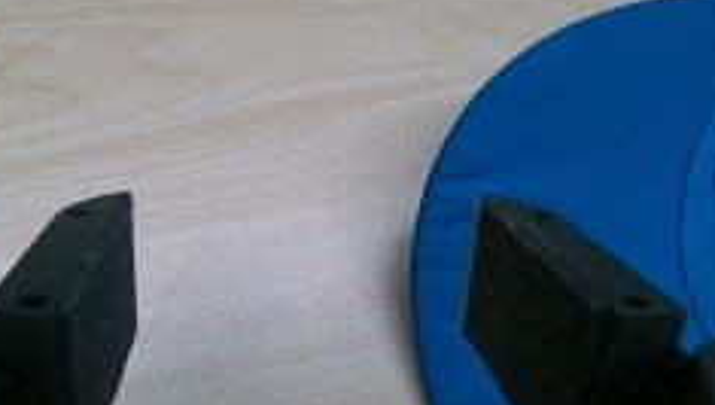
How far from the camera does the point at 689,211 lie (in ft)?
0.58

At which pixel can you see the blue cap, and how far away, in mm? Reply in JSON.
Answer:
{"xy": [686, 187], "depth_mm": 177}

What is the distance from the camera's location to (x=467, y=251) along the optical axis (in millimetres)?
156

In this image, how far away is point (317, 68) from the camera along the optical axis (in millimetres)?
203

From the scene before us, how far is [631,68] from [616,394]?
109 millimetres

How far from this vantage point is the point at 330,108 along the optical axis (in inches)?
7.68

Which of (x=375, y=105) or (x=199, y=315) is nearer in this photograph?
(x=199, y=315)

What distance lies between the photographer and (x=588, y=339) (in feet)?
0.26

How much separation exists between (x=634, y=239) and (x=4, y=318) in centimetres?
14.8

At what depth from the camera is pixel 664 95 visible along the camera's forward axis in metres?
0.17

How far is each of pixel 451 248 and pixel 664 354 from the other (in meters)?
0.08

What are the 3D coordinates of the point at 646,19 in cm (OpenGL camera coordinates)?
(6.7, 4.2, -16.9)

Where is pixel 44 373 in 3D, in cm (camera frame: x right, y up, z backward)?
(-3.6, -1.9, -7.0)

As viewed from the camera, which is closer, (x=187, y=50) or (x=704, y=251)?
(x=704, y=251)

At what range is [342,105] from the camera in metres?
0.20

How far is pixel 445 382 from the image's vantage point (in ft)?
0.49

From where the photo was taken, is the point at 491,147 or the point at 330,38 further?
the point at 330,38
